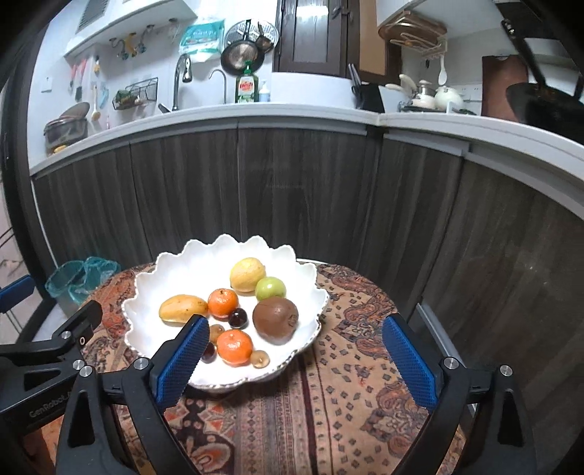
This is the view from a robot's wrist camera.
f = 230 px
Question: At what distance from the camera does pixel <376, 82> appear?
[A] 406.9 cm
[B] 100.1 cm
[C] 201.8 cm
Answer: B

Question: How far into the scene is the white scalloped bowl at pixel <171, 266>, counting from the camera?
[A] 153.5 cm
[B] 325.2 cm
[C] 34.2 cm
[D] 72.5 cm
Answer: C

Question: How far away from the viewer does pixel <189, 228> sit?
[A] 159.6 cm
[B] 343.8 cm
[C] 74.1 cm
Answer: C

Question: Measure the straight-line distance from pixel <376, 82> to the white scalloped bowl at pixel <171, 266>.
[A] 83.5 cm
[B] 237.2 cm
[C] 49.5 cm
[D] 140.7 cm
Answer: D

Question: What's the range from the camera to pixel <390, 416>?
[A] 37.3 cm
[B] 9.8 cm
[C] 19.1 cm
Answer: C

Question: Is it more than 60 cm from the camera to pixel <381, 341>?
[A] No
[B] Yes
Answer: A

